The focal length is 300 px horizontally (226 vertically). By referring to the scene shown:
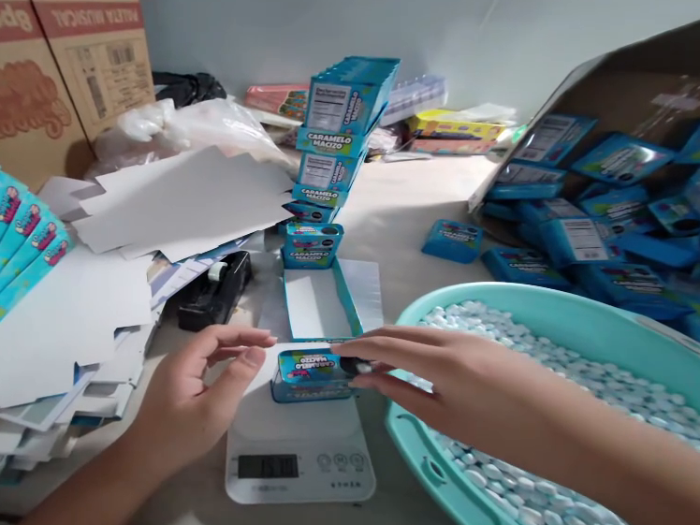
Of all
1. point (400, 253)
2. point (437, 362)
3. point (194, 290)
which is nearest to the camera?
point (437, 362)

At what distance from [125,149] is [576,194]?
33.21 inches

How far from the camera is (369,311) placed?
446 millimetres

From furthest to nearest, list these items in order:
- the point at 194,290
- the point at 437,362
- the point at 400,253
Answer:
1. the point at 400,253
2. the point at 194,290
3. the point at 437,362

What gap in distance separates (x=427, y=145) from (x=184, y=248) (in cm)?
81.4

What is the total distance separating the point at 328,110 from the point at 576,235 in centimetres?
43.5

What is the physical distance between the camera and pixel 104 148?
436 mm

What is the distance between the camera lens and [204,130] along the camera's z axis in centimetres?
48.9

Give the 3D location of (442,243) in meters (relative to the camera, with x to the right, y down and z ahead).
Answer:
(0.148, -0.039, 0.587)

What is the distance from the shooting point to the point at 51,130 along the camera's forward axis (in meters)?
0.337

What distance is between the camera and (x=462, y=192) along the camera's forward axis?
0.834 metres

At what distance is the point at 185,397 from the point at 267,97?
38.06 inches

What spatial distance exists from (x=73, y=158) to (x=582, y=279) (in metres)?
0.821

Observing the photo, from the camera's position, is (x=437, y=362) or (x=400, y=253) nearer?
(x=437, y=362)

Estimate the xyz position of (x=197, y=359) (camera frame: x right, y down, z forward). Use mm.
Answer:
(-97, 84, 170)

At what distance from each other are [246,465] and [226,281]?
0.811 ft

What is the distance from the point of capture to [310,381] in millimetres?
221

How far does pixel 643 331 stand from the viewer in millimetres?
387

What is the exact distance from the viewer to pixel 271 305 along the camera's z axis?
1.319 feet

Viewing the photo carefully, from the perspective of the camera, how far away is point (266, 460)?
24.4 cm

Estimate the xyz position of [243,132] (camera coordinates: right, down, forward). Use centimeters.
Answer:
(-19.7, -32.2, 54.7)
